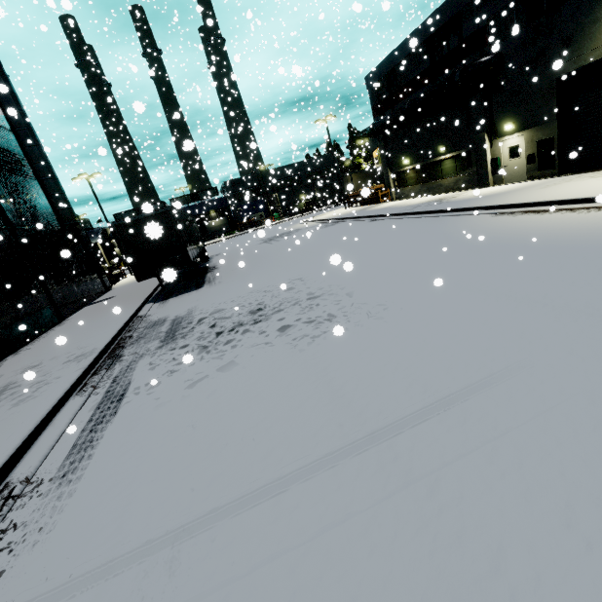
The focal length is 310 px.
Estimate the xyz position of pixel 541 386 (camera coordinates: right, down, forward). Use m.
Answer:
(2.66, 0.95, 3.43)

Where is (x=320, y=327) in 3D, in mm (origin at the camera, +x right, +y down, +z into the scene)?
(431, 579, 6678)

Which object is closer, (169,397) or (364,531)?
(364,531)

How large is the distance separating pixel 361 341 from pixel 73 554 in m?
4.54

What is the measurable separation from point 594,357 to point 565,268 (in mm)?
3298

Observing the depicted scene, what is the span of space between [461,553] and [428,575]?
284mm

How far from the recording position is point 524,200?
40.2 ft

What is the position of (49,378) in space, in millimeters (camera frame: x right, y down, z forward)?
(-6270, 1934, 7820)

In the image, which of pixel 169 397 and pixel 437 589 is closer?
pixel 437 589

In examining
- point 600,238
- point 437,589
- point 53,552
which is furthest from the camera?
point 600,238

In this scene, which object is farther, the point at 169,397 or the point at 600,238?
the point at 600,238

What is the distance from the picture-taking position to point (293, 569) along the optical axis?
2407mm

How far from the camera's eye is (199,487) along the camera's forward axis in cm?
348

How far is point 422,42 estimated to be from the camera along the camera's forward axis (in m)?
21.0

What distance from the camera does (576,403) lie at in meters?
3.10

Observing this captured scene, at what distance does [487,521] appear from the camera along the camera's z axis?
2337 mm

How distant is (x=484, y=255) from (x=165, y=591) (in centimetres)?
890

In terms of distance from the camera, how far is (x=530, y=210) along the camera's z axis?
11236mm

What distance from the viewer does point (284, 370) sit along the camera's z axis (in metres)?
5.38

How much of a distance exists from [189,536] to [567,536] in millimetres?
3055

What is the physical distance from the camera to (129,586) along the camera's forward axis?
2662mm

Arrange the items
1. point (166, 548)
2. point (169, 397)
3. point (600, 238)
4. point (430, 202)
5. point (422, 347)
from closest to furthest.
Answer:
point (166, 548), point (422, 347), point (169, 397), point (600, 238), point (430, 202)

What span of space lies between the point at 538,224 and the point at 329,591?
11039mm
